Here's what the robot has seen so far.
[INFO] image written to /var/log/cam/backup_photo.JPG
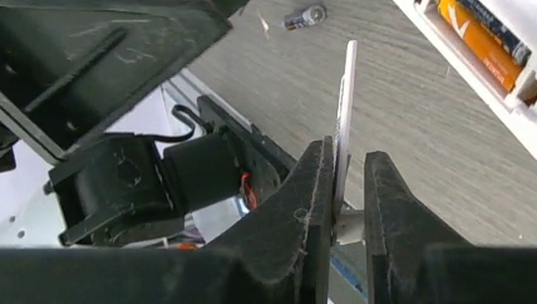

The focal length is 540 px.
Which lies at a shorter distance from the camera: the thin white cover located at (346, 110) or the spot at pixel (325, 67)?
thin white cover located at (346, 110)
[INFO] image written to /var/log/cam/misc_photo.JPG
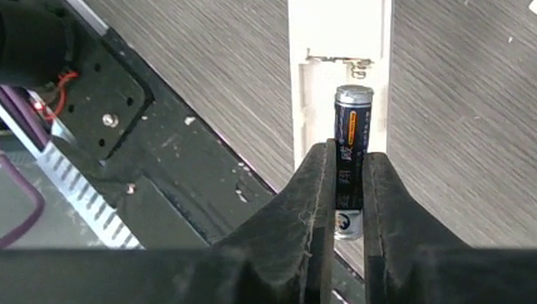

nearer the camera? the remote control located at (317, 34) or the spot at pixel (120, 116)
remote control located at (317, 34)
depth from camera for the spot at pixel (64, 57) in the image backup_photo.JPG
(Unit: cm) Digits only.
22.0
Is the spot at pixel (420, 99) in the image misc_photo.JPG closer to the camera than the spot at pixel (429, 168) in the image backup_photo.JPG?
No
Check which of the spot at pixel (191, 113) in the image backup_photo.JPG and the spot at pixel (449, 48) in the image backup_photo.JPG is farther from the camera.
spot at pixel (191, 113) in the image backup_photo.JPG
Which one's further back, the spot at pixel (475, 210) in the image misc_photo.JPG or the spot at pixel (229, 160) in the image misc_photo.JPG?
spot at pixel (229, 160) in the image misc_photo.JPG
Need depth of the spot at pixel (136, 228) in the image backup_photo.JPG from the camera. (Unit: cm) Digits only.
44.6
